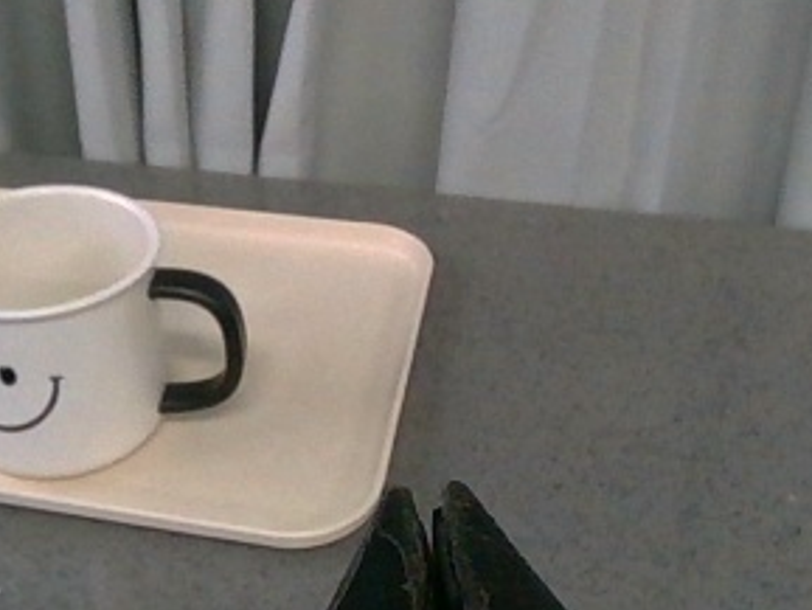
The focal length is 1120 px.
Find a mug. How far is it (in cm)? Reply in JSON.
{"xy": [40, 282], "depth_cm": 47.6}
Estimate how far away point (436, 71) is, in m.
0.64
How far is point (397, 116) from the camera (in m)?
0.67
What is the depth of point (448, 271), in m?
0.59
